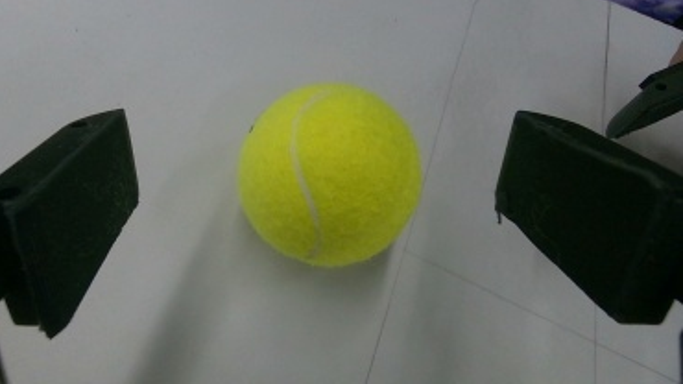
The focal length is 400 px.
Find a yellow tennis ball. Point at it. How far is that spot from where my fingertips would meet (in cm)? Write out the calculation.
Where the fingertips would meet: at (308, 145), depth ≈ 10.8 cm
Yellow tennis ball: at (329, 172), depth ≈ 11.9 cm
Ahead = object depth - fingertip depth = 11.9 - 10.8 = 1.1 cm
Right of the fingertips ≈ 0.7 cm
Down from the fingertips ≈ 0.8 cm
Distance = √(ahead² + right² + down²) = √(1.1² + 0.7² + 0.8²) = 1.5 cm
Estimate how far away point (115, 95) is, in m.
0.19
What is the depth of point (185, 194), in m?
0.17
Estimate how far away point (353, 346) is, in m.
0.16
